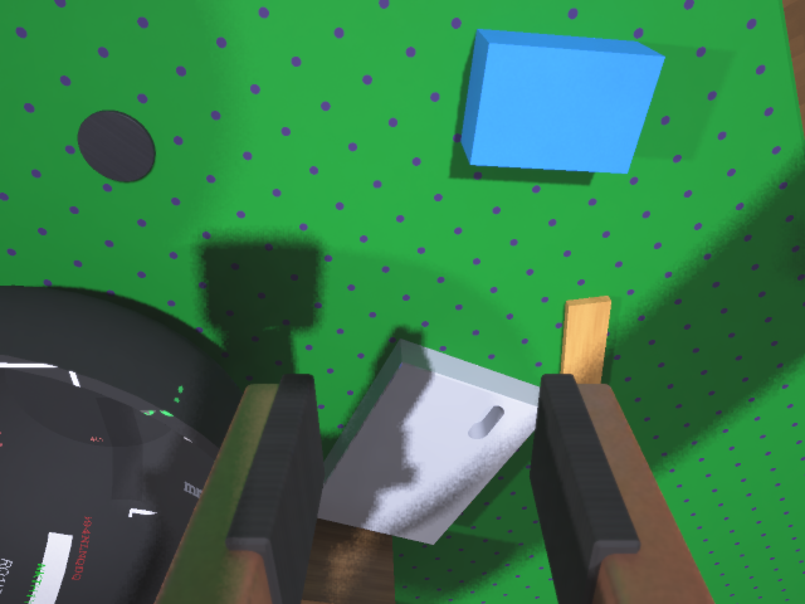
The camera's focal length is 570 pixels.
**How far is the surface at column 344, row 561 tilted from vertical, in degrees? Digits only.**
0

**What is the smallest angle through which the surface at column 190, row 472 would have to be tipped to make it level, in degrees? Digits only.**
42

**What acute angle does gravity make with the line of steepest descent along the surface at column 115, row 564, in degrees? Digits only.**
25

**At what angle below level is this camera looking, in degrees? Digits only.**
54

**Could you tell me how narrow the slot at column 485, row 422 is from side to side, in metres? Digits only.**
0.008

